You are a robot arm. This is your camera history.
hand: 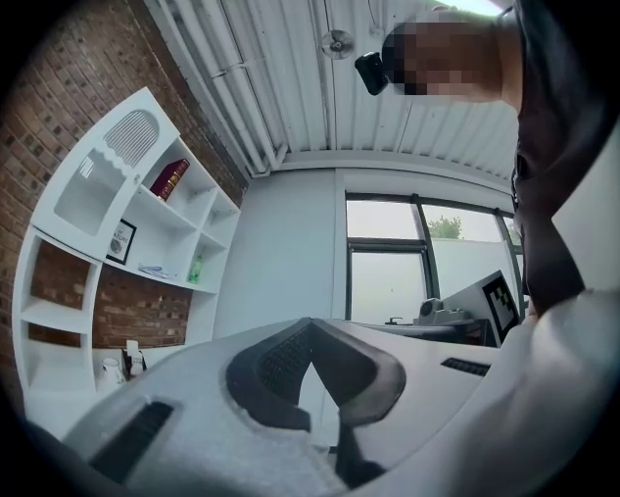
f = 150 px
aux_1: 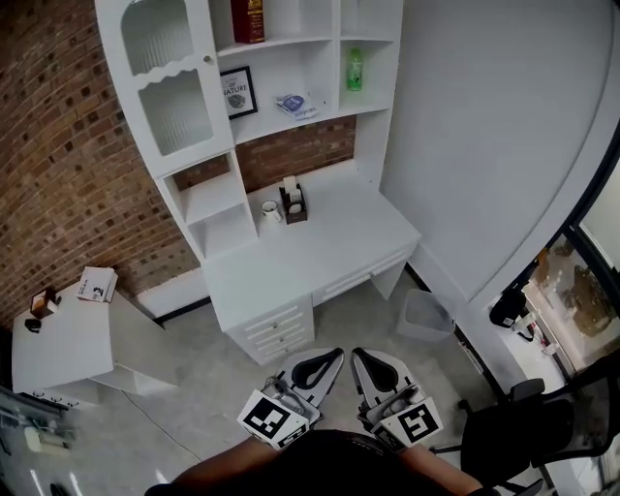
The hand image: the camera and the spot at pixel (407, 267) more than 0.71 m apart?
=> Yes.
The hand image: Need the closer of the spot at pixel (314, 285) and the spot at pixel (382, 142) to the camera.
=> spot at pixel (314, 285)
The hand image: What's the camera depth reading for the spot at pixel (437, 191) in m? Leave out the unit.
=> 1.49
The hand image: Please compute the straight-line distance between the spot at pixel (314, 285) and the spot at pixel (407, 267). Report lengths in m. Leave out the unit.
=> 1.00
